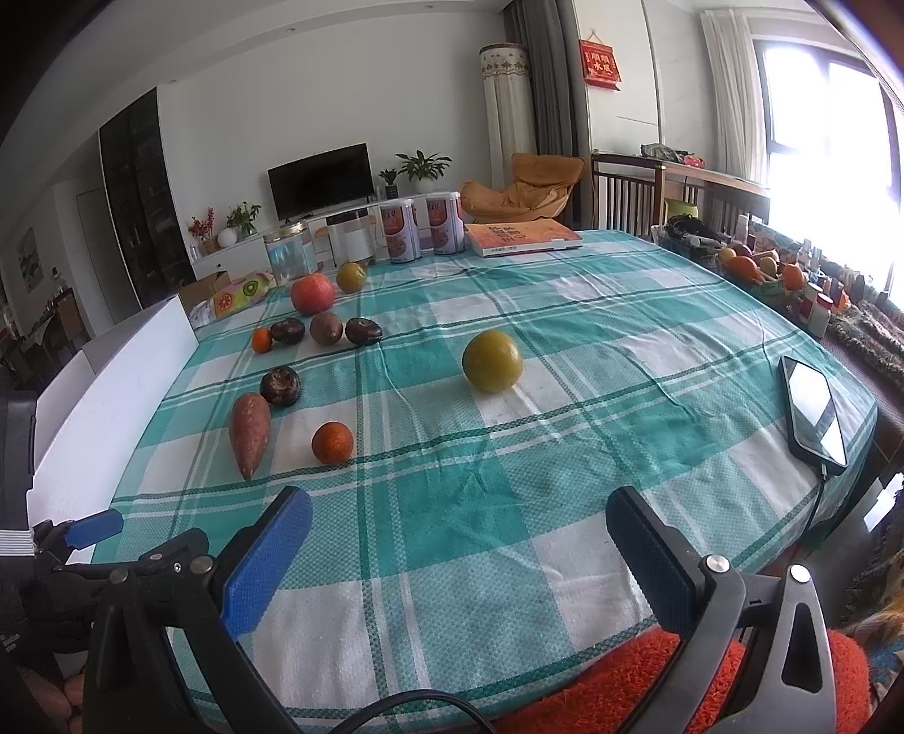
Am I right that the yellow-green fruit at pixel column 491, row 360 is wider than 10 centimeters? nope
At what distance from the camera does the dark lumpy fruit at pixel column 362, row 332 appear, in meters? I'd estimate 0.369 meters.
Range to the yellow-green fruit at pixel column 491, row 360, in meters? Estimated at 0.274 meters.
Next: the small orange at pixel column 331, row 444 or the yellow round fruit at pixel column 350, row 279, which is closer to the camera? Should be the small orange.
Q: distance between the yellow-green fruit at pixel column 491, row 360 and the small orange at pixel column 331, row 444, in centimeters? It's about 13.8 centimeters.
